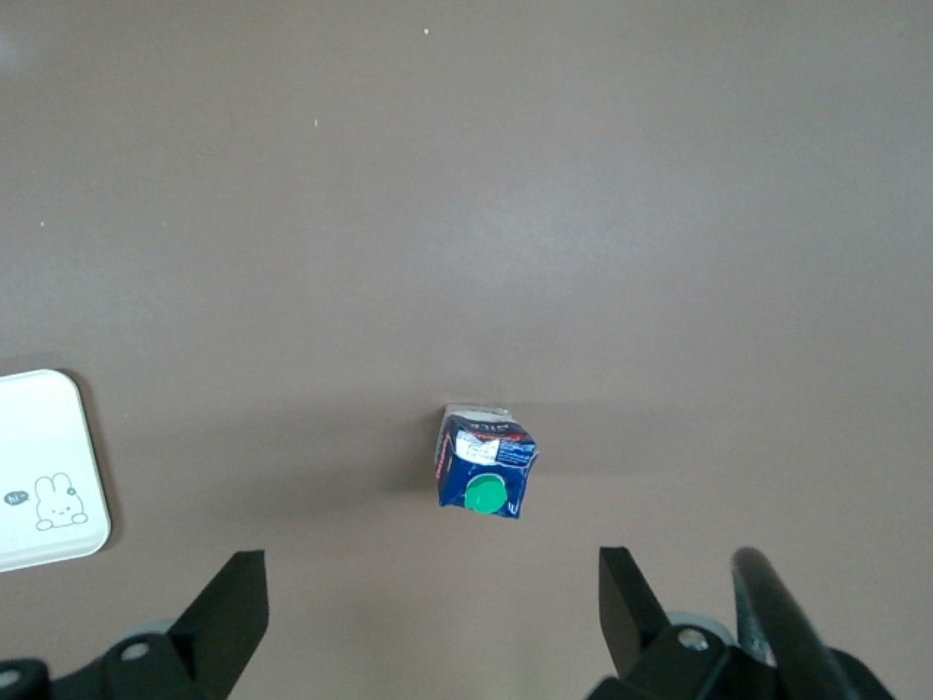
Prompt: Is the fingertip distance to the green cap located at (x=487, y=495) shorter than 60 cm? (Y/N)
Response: Y

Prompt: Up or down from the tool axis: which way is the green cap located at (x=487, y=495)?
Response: down

